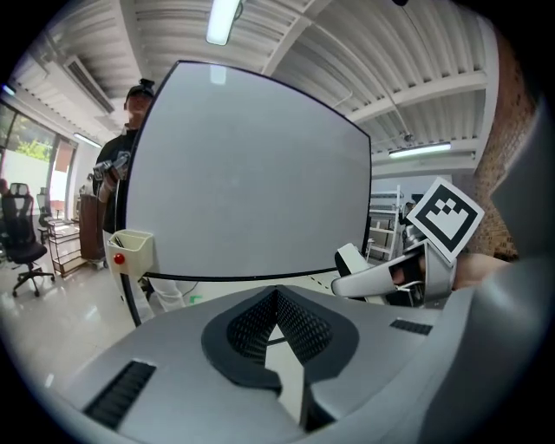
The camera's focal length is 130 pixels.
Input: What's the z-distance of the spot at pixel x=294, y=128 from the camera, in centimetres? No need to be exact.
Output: 47 cm.
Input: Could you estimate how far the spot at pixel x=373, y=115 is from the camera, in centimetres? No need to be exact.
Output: Around 148 cm.
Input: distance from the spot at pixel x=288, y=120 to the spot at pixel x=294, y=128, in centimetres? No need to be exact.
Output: It's about 4 cm.
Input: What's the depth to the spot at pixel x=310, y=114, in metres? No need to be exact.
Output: Around 0.49 m.
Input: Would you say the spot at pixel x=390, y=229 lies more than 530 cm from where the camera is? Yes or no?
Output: no
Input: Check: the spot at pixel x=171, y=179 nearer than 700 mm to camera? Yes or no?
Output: yes
